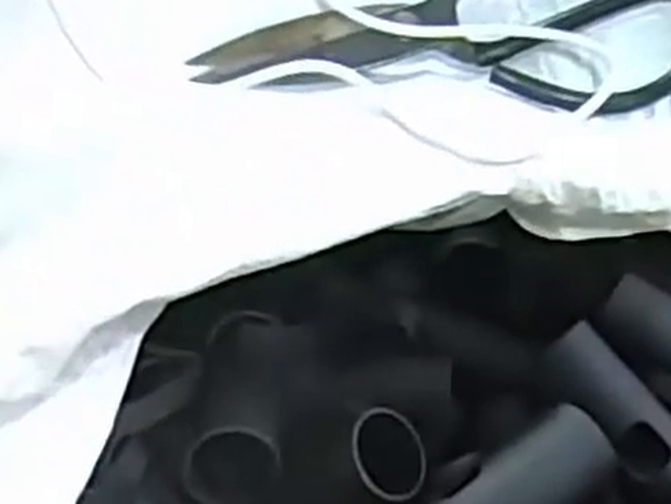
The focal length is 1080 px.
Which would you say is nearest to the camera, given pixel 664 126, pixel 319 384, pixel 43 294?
pixel 43 294

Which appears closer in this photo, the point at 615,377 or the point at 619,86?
the point at 615,377

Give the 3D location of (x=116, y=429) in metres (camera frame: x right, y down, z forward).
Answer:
(-0.067, 0.055, 0.339)

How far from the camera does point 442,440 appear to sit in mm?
372

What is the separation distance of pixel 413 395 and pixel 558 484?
2.68 inches

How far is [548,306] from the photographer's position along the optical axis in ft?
1.397

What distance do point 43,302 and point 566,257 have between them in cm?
20.0

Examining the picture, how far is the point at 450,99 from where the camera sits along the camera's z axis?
1.384ft

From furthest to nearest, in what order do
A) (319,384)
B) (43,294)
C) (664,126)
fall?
(664,126) > (319,384) > (43,294)

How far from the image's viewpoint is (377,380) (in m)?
0.383

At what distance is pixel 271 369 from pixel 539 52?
6.69 inches

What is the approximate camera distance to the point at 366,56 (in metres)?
0.433

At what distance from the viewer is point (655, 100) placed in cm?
42.4

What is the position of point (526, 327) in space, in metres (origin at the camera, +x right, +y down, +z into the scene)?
(0.076, 0.030, 0.426)

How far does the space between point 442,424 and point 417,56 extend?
15.0 centimetres

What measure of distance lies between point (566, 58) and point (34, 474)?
10.11 inches

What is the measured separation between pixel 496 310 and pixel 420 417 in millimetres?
69

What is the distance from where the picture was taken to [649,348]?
373mm

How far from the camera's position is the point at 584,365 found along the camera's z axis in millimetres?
358

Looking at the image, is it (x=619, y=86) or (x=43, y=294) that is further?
(x=619, y=86)

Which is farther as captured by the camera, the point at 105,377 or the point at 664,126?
the point at 664,126

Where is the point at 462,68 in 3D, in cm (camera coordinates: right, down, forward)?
(5.1, -7.3, 43.4)

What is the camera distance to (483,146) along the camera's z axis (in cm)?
41.0
